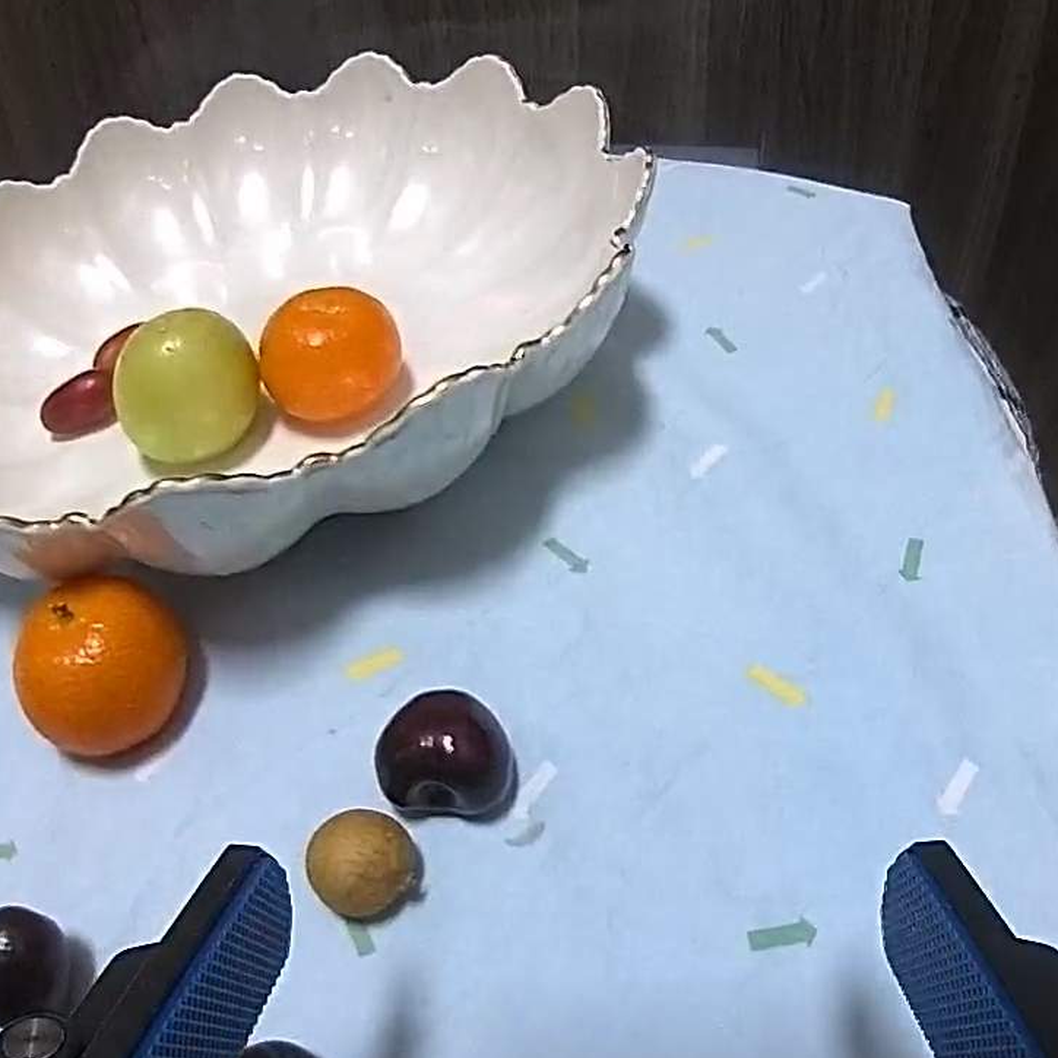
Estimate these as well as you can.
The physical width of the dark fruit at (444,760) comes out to 1.2 in.
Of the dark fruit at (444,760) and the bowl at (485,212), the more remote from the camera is the bowl.
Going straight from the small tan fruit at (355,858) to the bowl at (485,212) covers 10.2 in.
